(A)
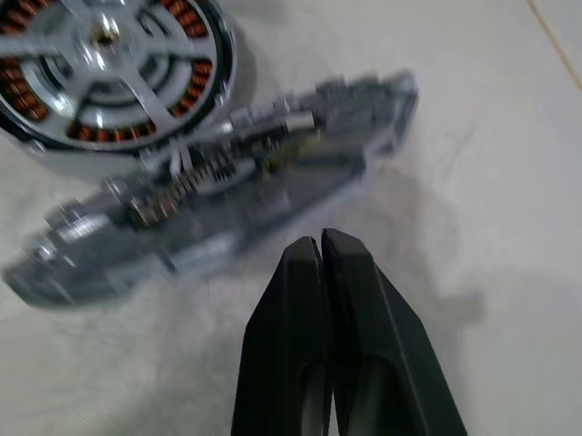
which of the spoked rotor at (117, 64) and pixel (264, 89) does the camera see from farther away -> pixel (264, 89)
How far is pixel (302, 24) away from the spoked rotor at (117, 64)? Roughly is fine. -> approx. 10cm
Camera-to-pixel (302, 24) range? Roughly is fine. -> approx. 19cm
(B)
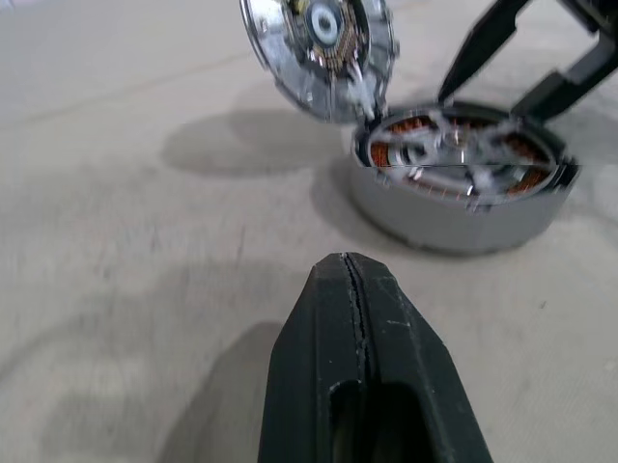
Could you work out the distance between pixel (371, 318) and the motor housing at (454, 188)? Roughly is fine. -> approx. 11cm
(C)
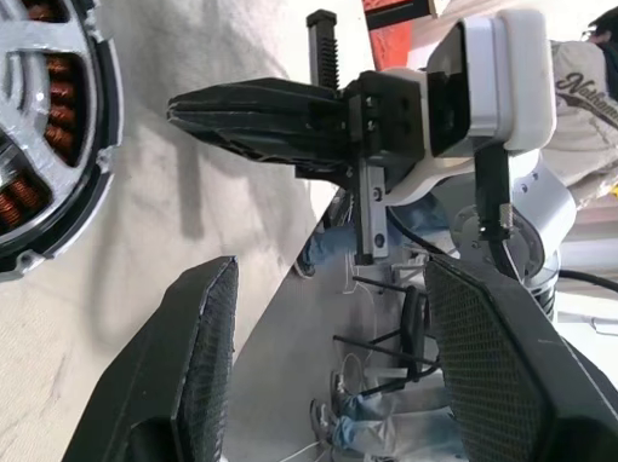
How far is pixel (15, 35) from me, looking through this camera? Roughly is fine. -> approx. 11cm
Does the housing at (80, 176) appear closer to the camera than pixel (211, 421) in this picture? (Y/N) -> N
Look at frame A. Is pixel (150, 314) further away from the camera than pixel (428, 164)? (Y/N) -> N
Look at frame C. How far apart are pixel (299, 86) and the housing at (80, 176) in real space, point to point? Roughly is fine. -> approx. 10cm
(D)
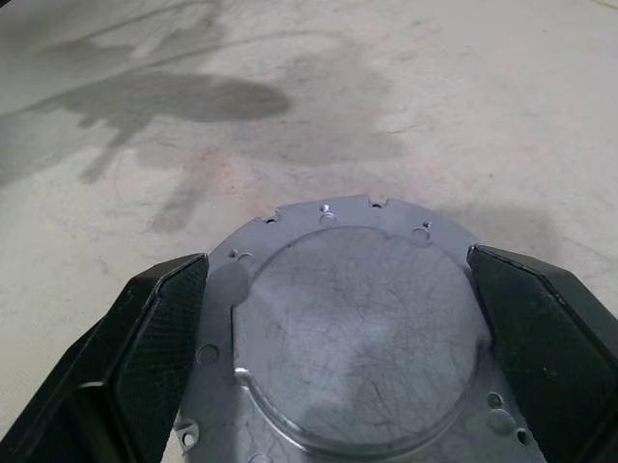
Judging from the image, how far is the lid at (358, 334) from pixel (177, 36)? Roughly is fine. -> approx. 27cm
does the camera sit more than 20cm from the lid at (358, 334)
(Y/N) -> N
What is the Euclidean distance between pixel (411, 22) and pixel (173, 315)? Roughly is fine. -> approx. 25cm
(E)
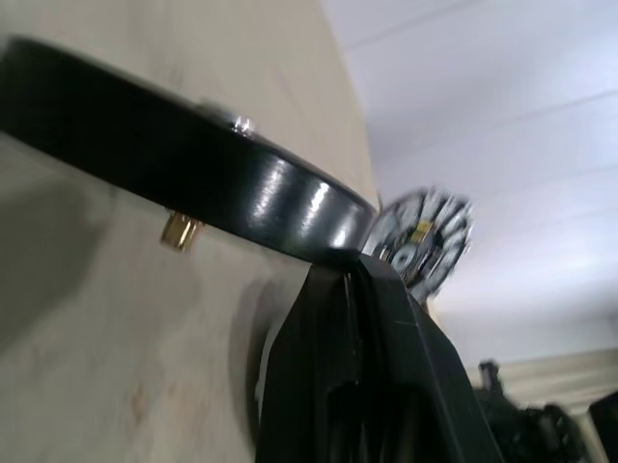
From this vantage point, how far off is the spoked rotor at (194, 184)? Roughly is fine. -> approx. 6cm
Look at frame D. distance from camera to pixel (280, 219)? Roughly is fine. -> approx. 12cm
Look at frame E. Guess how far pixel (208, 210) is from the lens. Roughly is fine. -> approx. 6cm
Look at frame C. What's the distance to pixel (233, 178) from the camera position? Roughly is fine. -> approx. 26cm
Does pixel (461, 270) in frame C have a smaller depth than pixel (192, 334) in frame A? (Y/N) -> Y
